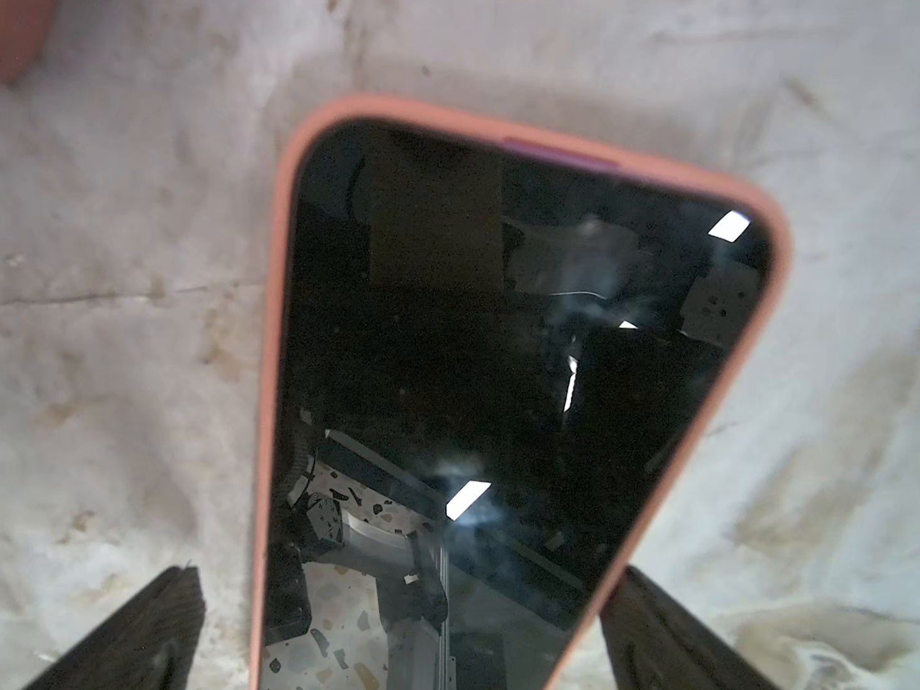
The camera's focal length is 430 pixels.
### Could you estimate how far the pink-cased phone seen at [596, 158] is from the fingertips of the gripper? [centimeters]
~8.7 cm

